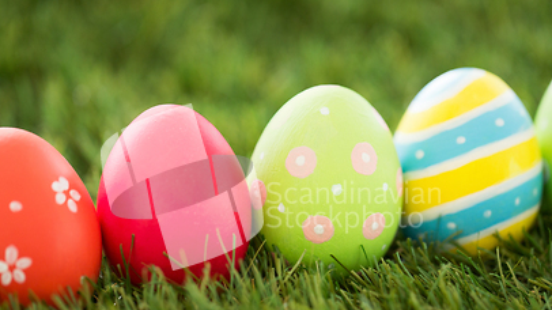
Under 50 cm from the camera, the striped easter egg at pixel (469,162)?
Yep
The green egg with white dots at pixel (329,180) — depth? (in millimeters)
233 mm
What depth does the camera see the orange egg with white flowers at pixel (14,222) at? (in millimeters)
216 mm
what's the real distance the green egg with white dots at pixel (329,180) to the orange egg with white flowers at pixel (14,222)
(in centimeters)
9.1 cm
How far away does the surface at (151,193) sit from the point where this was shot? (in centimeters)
22.5 cm
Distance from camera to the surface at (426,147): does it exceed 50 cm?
Nope
